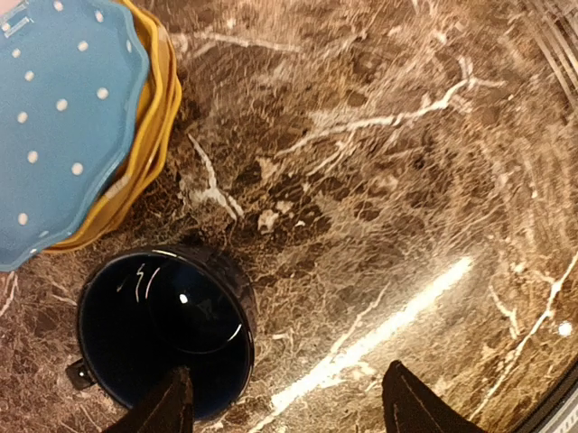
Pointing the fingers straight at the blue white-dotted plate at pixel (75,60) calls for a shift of 5.4 in to the left and 4.7 in up.
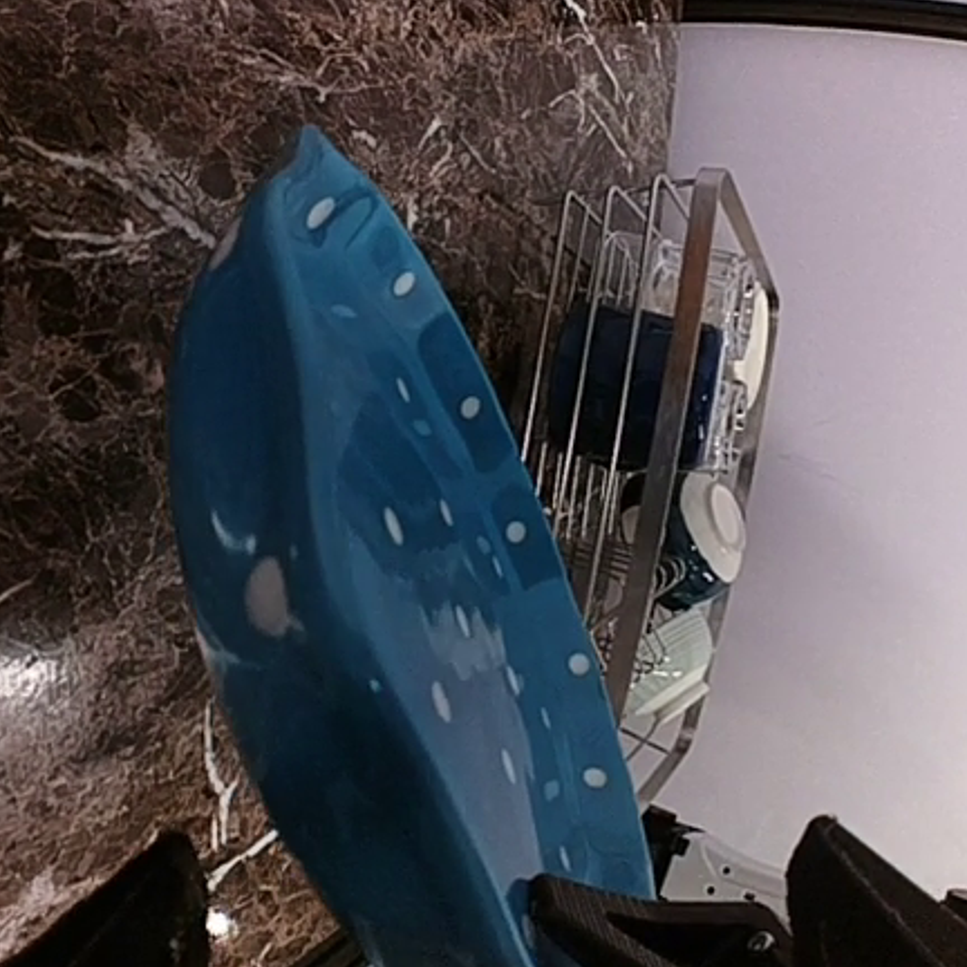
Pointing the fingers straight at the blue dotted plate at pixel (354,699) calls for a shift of 0.7 in to the left and 1.2 in up.
